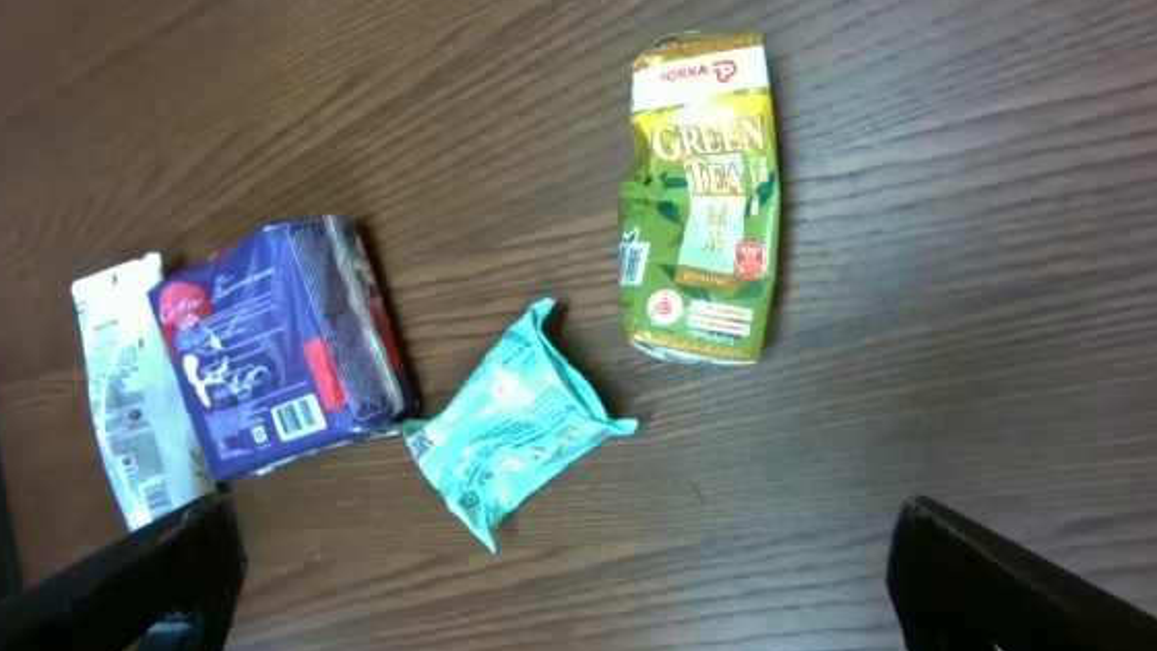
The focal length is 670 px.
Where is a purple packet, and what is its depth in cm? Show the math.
Pixel: (271, 319)
Edges: (245, 240), (317, 449)
Size in pixels = sqrt((317 - 245)^2 + (449 - 240)^2) = 221 px
True size: about 11.6 cm
Depth = focal length * true size / size in pixels = 670 * 11.6 / 221 = 35.2 cm
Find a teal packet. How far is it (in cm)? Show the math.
Pixel: (523, 420)
Edges: (474, 372), (559, 470)
Size in pixels = sqrt((559 - 474)^2 + (470 - 372)^2) = 130 px
True size: about 6.5 cm
Depth = focal length * true size / size in pixels = 670 * 6.5 / 130 = 33.5 cm
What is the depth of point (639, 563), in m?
0.33
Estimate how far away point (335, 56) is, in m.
0.40
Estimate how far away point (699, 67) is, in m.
0.27
